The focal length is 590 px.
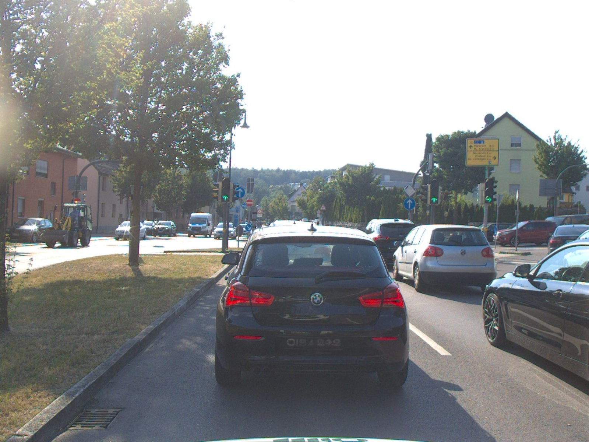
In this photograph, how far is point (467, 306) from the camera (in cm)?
1092

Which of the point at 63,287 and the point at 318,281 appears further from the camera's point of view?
the point at 63,287

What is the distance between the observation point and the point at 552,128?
2356 inches

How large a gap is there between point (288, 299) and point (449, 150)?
5084cm

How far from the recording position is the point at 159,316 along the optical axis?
8.62 metres

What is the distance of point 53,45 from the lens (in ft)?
20.2

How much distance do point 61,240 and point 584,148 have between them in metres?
49.6

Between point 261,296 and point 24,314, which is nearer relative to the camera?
point 261,296

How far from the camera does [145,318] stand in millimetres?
8357

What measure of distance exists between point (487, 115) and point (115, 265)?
218ft

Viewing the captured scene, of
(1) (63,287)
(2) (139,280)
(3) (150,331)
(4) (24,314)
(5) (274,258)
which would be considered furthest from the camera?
(2) (139,280)

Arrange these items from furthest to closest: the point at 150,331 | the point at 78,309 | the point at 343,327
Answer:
the point at 78,309 → the point at 150,331 → the point at 343,327

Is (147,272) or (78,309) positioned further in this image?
(147,272)

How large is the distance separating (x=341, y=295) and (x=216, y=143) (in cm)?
1189

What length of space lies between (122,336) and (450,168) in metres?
49.2

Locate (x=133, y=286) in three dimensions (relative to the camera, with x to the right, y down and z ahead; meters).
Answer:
(-3.40, 1.32, 12.53)

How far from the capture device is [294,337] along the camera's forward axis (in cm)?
475

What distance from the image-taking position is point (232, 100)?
56.0ft

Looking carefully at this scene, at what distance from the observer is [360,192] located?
6185cm

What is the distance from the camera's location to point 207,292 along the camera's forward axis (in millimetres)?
12578

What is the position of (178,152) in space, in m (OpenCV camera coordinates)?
(-3.52, -1.98, 18.06)

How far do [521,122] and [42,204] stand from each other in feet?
171

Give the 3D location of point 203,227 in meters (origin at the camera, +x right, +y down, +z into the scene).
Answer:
(-9.44, 0.68, 61.66)
